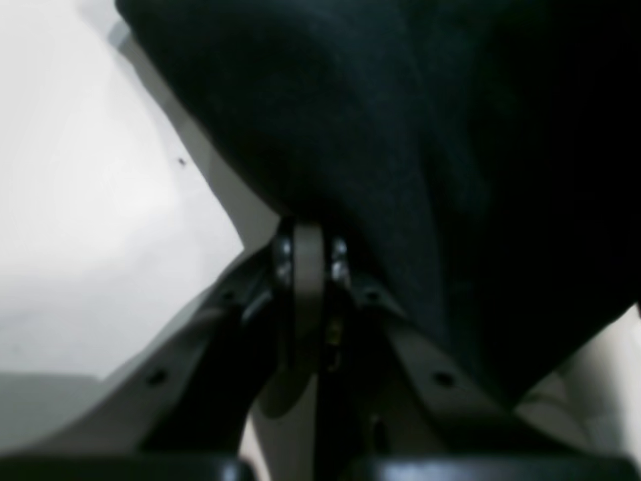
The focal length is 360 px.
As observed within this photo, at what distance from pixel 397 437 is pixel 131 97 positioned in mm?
113

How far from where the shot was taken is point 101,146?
102 mm

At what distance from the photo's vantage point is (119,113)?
105mm

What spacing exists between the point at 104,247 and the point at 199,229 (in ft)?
0.09

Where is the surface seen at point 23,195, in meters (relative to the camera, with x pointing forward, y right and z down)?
(0.094, -0.081, -0.012)

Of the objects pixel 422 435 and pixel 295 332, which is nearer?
pixel 422 435

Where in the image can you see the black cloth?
[402, 133]

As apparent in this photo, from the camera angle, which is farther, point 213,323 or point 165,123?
point 165,123

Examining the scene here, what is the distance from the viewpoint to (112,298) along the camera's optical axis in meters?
0.10

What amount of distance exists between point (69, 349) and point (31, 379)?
0.038 ft

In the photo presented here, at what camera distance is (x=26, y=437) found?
9.1 centimetres

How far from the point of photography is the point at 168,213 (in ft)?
0.36

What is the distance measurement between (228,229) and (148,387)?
0.211 ft

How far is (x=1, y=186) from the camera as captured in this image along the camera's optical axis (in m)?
0.09

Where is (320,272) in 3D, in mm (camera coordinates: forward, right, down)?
(97, 0, 8)

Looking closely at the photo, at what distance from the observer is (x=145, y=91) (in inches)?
4.23

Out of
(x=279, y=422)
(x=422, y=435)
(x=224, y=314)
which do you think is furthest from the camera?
(x=279, y=422)

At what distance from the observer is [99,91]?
10.3 cm
